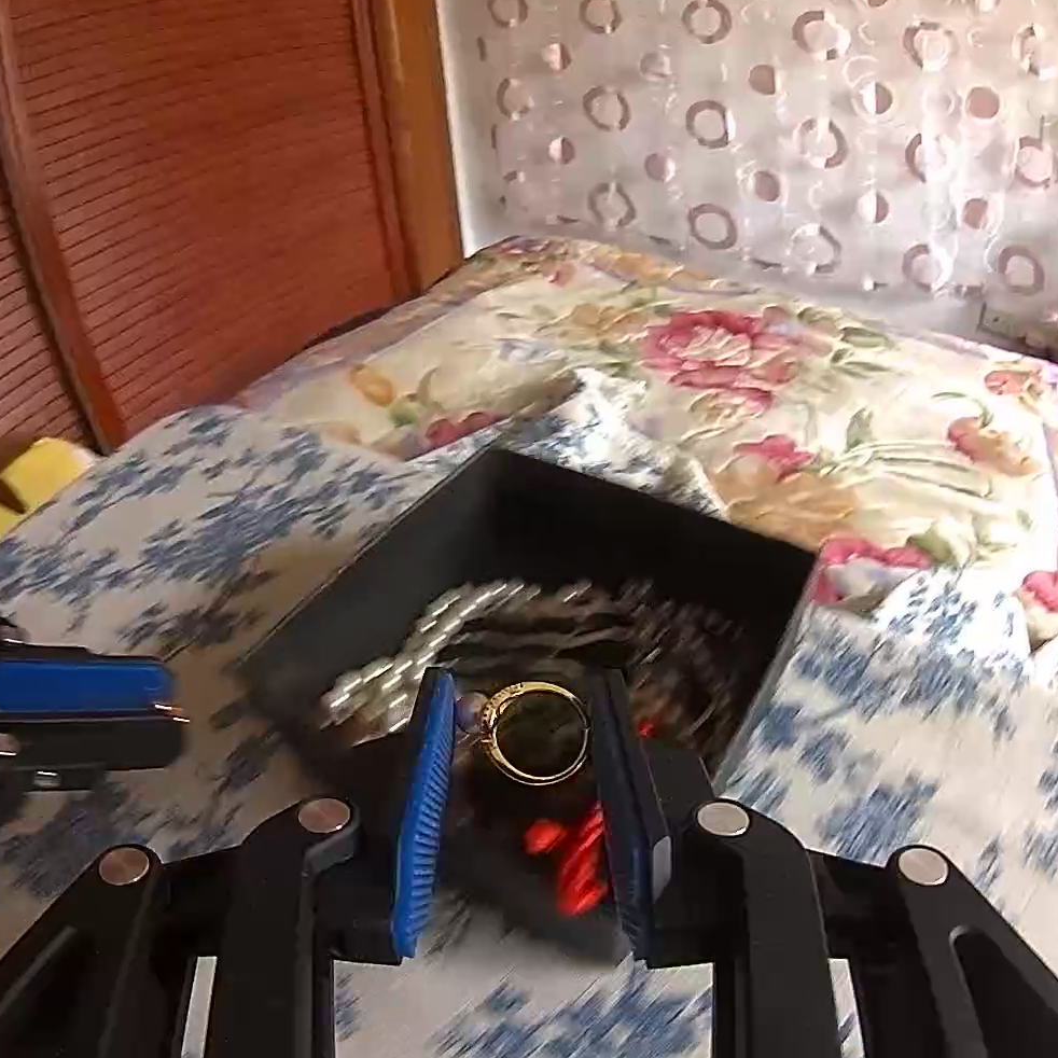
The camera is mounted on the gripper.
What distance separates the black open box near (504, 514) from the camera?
about 25.4 centimetres
